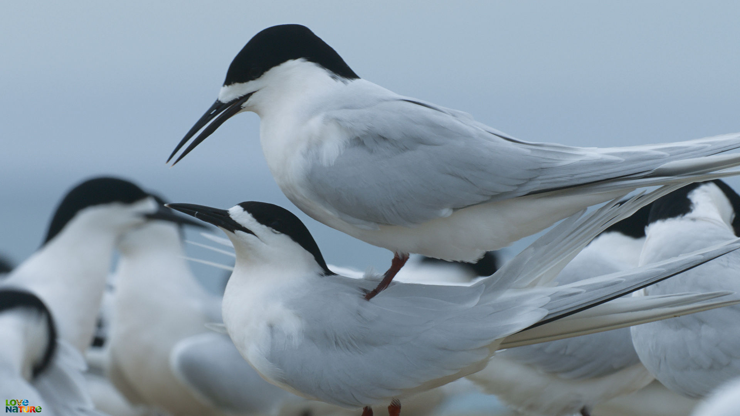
Along the optical axis, the standing tern at <576, 356> is offset behind the surface at <342, 114> by 164 mm.
Between the surface at <456, 209> and the surface at <58, 246>, the one closer to the camera is the surface at <456, 209>.
The estimated depth of the surface at <613, 186> from the camera is 411 mm.
Measured point to point, the surface at <58, 246> and the standing tern at <576, 356> are 320 mm apart.
